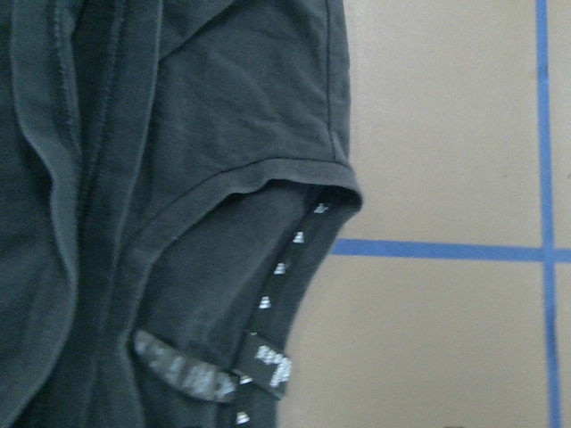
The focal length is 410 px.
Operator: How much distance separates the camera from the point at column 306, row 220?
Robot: About 0.230 m.
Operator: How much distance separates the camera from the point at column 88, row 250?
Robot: About 0.203 m.
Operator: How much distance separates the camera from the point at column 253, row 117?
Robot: About 0.221 m.
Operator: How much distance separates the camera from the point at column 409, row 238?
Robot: About 0.252 m.
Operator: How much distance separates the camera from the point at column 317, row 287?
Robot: About 0.232 m.
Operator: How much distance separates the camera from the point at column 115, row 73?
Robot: About 0.213 m.
